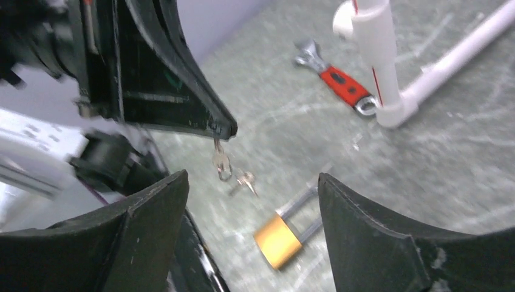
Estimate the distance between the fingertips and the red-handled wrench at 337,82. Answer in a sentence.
Distance from the claw tips to the red-handled wrench at 337,82 is estimated at 0.335 meters.
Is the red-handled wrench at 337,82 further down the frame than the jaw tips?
No.
